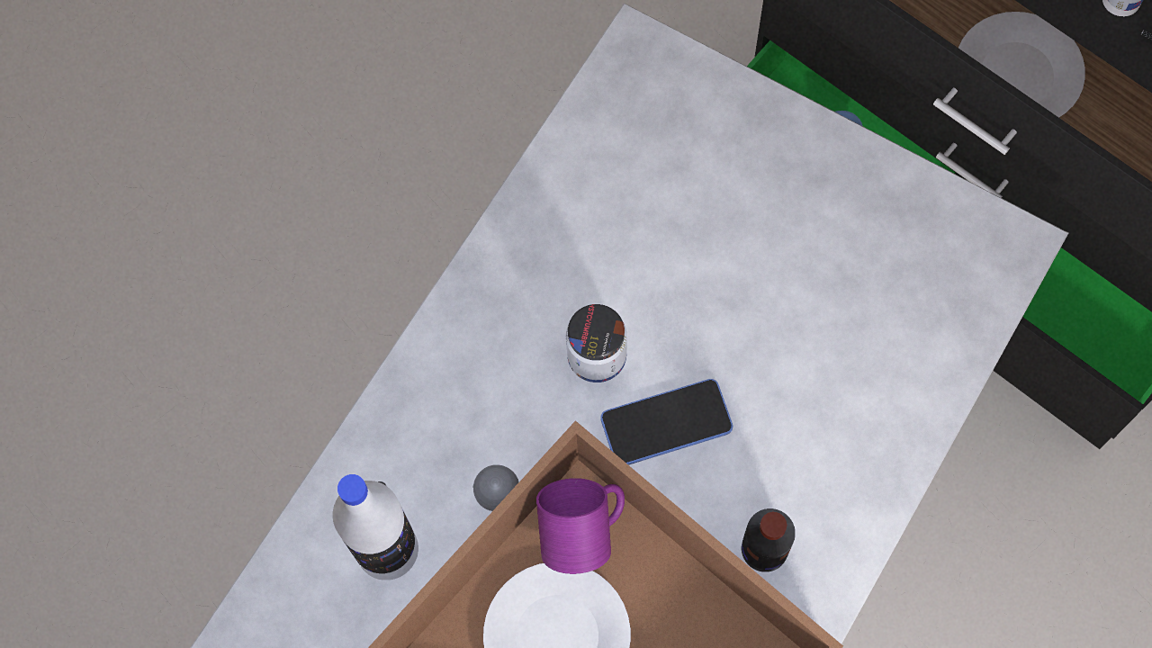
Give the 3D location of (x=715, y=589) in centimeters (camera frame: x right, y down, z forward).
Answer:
(16.7, 31.9, 208.1)

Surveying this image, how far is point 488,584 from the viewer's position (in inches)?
82.26

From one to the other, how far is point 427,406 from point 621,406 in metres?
0.242

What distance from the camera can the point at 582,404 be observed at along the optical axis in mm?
2166

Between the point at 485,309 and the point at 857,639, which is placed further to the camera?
the point at 857,639

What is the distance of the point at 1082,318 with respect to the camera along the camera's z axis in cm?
281.7

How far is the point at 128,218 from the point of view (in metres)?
3.113

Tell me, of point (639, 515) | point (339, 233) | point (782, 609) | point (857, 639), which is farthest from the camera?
point (339, 233)

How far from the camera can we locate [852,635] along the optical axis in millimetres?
2832

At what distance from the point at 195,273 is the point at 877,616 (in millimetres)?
1319

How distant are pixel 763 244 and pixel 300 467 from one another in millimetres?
1067

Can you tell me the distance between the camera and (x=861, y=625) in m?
2.837

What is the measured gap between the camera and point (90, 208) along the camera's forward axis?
10.241 ft

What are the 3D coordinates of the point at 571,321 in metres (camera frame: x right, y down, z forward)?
(-0.006, -0.003, 2.101)

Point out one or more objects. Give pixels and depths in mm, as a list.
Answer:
- jar [596,343]: 2090 mm
- phone [667,421]: 2148 mm

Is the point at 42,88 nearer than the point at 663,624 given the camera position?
No

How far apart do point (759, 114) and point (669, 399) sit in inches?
16.35

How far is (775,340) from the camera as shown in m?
2.189
